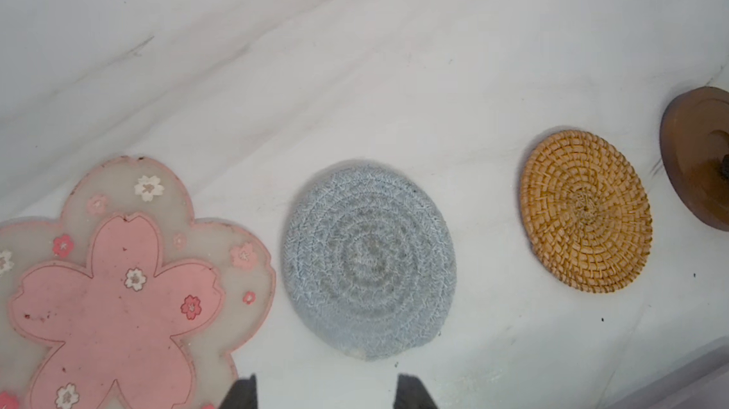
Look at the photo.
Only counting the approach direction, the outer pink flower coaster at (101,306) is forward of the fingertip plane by 10.0 centimetres.
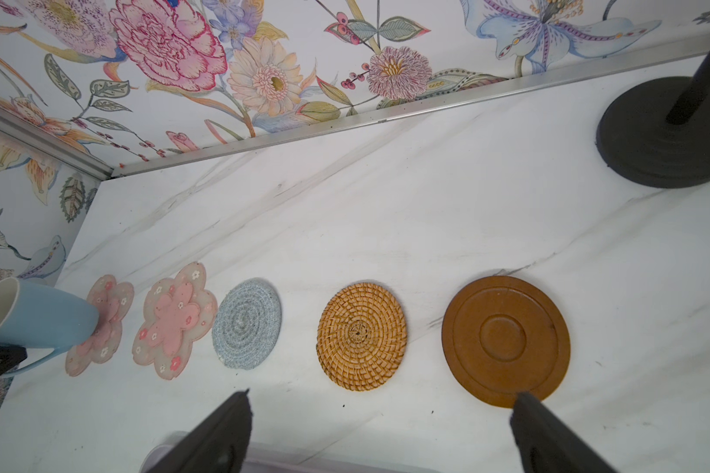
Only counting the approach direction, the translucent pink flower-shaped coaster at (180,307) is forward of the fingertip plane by 28.3 centimetres.
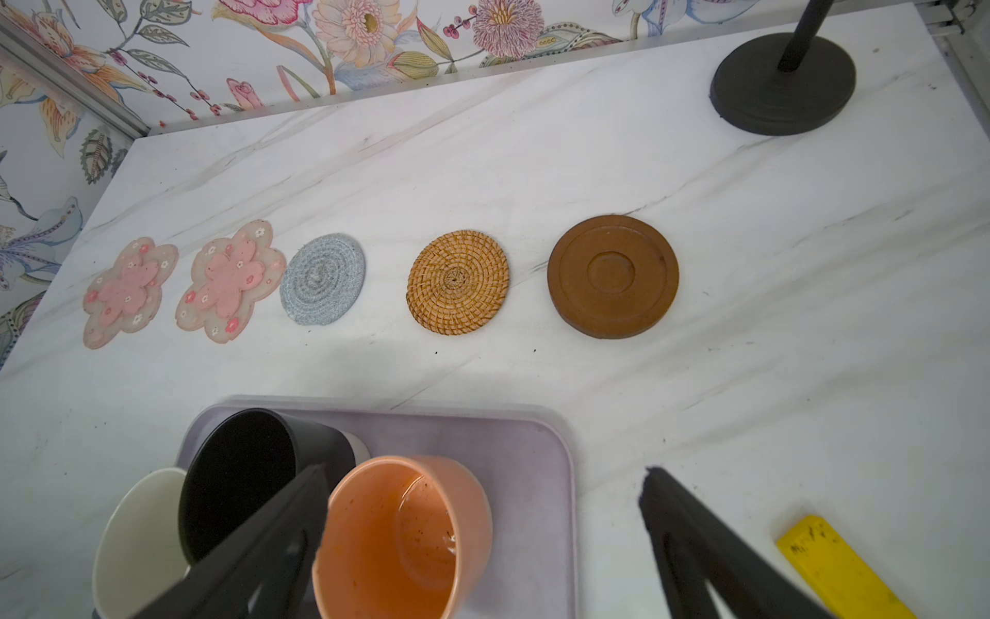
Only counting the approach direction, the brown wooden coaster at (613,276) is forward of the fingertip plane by 22.0 centimetres.
